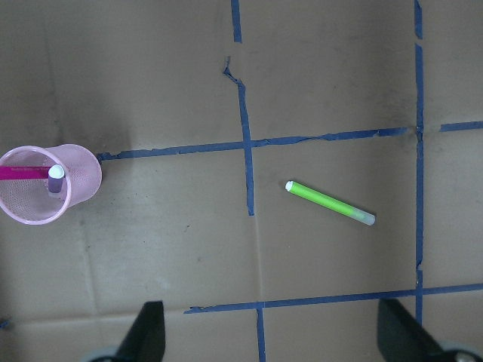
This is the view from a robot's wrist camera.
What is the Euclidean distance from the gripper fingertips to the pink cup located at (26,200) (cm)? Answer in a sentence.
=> It's 38.7 centimetres.
